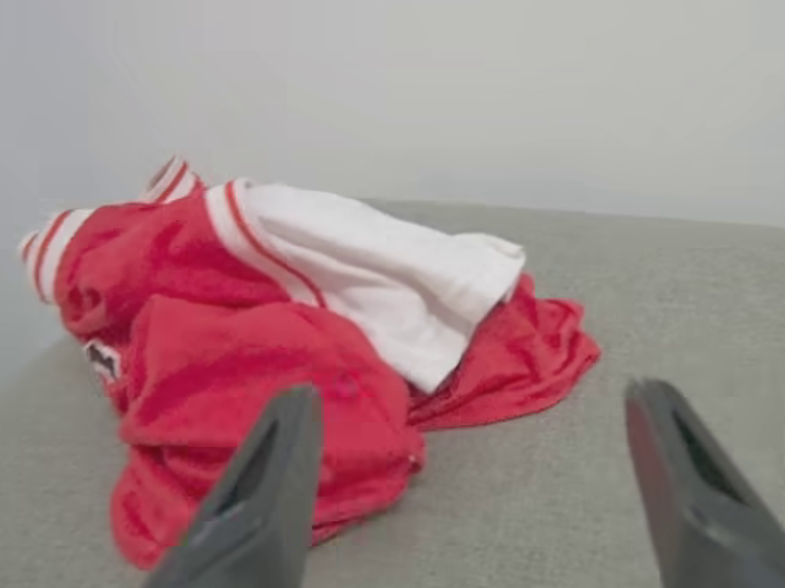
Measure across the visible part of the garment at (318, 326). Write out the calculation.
Physical size ~ 17.9 cm
Endpoints: (108, 396), (526, 257)
Size in the image = sqrt((526 - 108)**2 + (396 - 257)**2) = 441 px
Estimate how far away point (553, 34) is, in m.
0.603
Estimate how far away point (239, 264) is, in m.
0.307
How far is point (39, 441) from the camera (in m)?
0.340
